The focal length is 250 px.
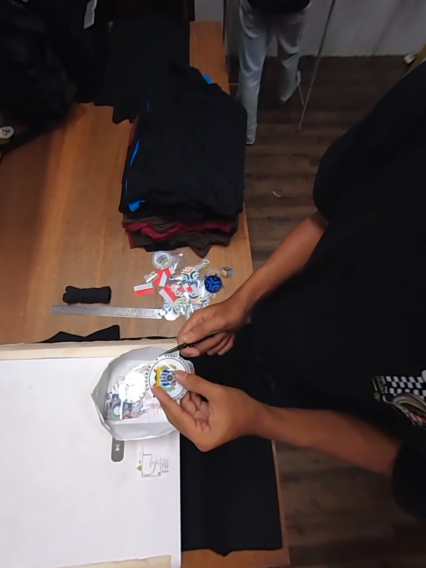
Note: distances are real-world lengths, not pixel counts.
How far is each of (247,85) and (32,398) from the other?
2.00 metres

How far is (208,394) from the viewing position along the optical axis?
1.127ft

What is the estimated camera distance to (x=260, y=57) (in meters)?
1.50

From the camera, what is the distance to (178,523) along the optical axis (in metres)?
0.48

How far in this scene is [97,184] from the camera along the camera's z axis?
2.891ft

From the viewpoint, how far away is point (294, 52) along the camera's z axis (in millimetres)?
1689

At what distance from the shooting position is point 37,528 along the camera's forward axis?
1.496 ft

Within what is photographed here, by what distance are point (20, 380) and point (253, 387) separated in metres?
0.50

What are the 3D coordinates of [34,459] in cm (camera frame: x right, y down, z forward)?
(-34.4, 33.9, 49.2)

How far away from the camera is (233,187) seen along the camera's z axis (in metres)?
0.72

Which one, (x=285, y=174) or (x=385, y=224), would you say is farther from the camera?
(x=285, y=174)

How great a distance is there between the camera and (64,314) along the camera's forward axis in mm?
744

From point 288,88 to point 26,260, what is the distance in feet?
7.57

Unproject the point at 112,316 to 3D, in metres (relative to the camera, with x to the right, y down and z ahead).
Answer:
(-0.295, 0.096, 0.746)

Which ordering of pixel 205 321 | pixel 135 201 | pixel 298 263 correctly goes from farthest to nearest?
1. pixel 135 201
2. pixel 298 263
3. pixel 205 321

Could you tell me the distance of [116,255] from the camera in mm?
808

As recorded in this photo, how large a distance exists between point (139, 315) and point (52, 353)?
24.9 centimetres

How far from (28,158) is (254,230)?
127.8 cm

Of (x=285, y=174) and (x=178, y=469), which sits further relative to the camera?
(x=285, y=174)

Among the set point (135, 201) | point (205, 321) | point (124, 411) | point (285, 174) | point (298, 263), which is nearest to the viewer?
point (205, 321)

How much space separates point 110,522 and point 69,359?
31.1cm

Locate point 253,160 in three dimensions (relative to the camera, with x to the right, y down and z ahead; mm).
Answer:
(306, -937, 1934)

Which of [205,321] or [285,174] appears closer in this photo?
[205,321]
